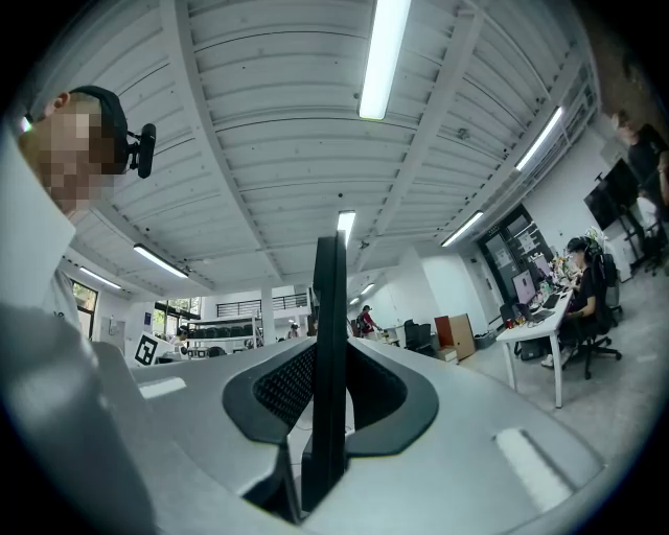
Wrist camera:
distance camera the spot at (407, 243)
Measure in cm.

371.9

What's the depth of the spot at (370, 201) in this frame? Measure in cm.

221.2

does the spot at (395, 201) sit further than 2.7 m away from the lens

no

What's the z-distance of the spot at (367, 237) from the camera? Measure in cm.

295.7

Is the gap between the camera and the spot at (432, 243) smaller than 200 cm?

no

